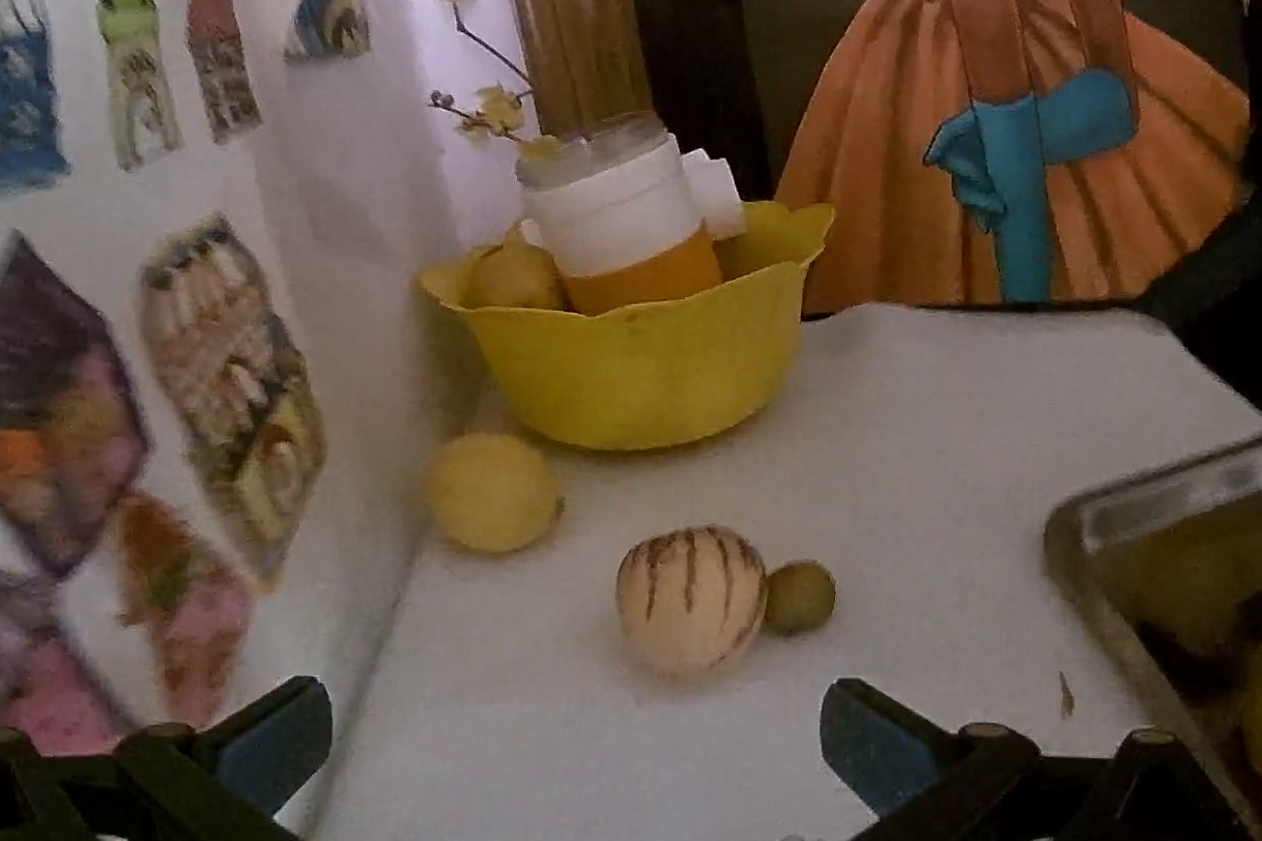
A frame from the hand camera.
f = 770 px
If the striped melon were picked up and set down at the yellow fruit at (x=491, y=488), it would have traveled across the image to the left.
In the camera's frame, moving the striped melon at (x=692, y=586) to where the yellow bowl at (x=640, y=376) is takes 0.3 in left, 3.3 in up and 3.9 in forward.
